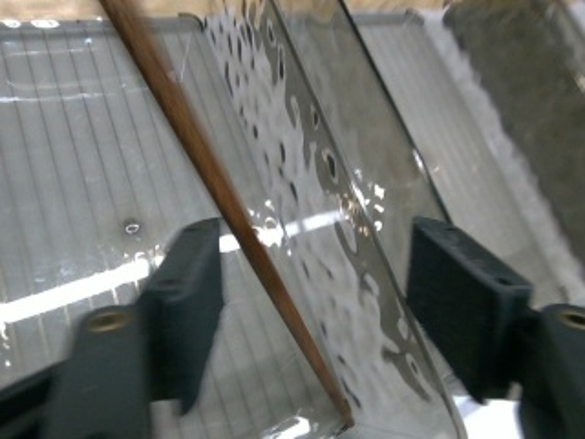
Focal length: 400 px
How far away does pixel (x=236, y=63) sit from the point where this was shot?
=> 0.222 m.
Is pixel (x=123, y=121) or is pixel (x=212, y=397) the farther one from the camera?
=> Pixel (x=123, y=121).
From the camera, how far is pixel (x=565, y=249)?
=> 0.282 m.
